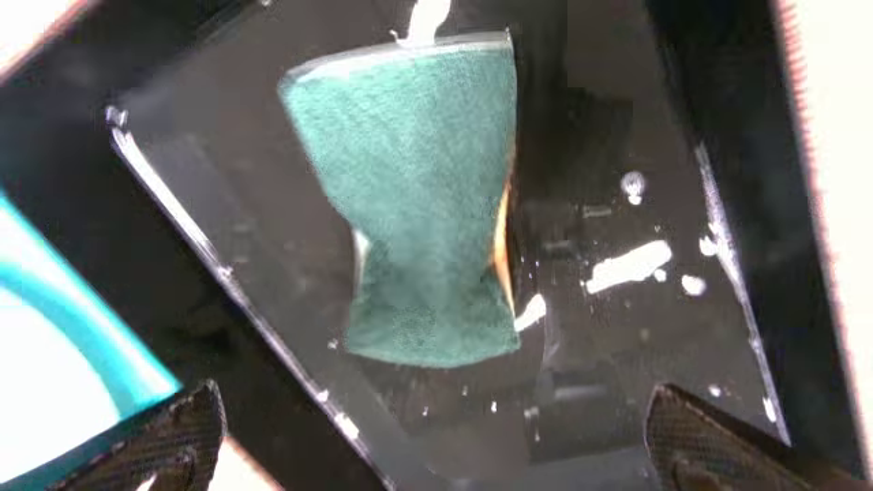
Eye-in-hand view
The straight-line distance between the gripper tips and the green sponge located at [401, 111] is 69 millimetres.
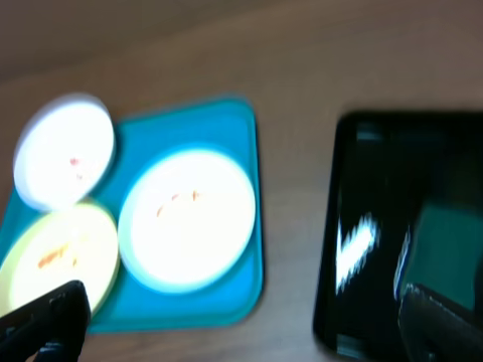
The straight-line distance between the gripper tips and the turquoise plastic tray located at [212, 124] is 417 millimetres.
